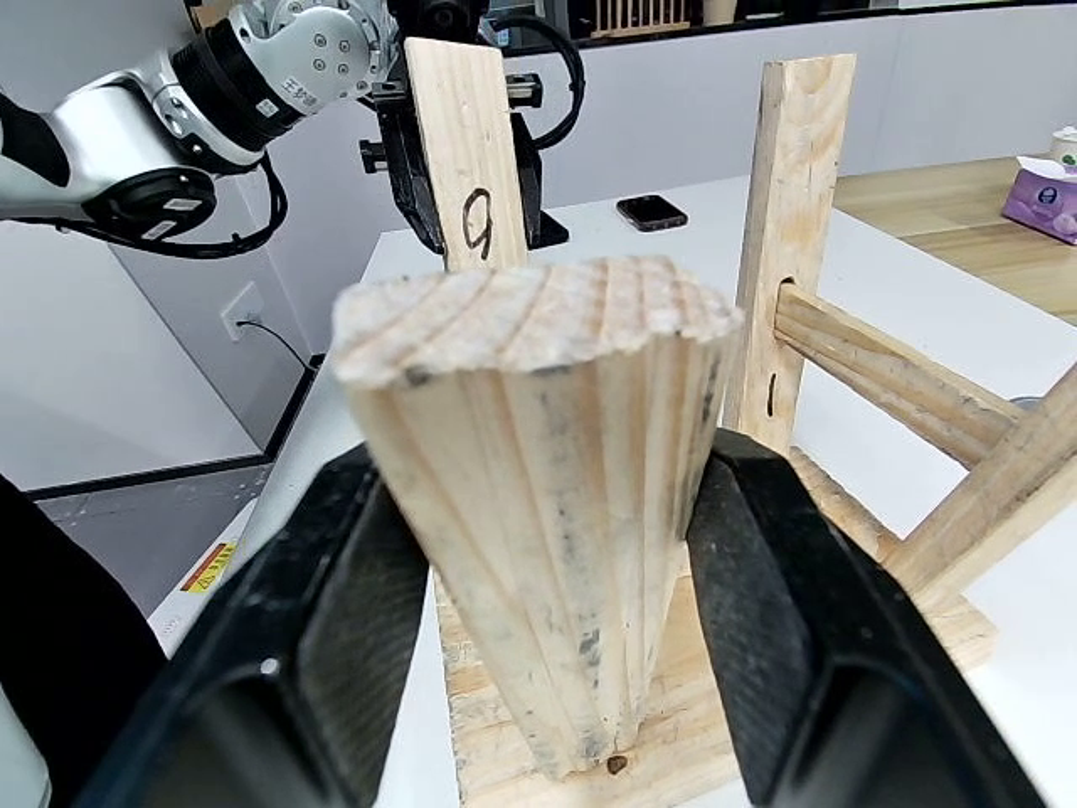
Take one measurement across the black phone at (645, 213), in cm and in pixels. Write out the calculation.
True size ~ 9.4 cm
Opposite edges: (620, 213), (684, 213)
Apparent size = 684 - 620 = 64 px
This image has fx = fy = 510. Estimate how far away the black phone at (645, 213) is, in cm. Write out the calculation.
Distance = focal length * true size / apparent size = 510 * 9.4 / 64 = 74.9 cm
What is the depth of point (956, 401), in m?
0.16
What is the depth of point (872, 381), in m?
0.18
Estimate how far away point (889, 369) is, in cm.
17.6
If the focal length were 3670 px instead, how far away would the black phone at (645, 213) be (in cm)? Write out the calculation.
Distance = focal length * true size / apparent size = 3670 * 9.4 / 64 = 539.0 cm
